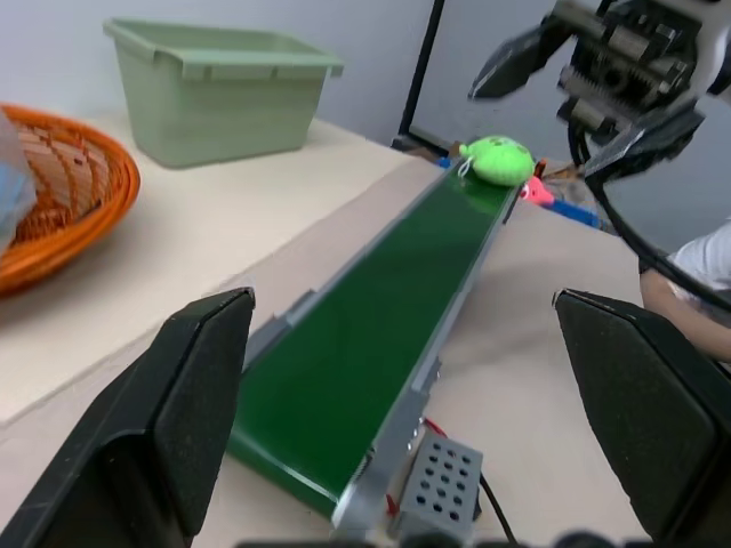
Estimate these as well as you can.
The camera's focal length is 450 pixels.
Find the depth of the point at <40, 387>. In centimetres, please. 27.5cm.
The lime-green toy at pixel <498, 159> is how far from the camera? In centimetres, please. Maybe 50.4cm.
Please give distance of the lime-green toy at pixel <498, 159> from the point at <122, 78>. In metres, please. Looks like 0.452m.
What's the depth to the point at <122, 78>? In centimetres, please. 53.0cm, roughly.
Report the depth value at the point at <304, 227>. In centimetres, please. The depth is 50.6cm.
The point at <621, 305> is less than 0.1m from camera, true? yes
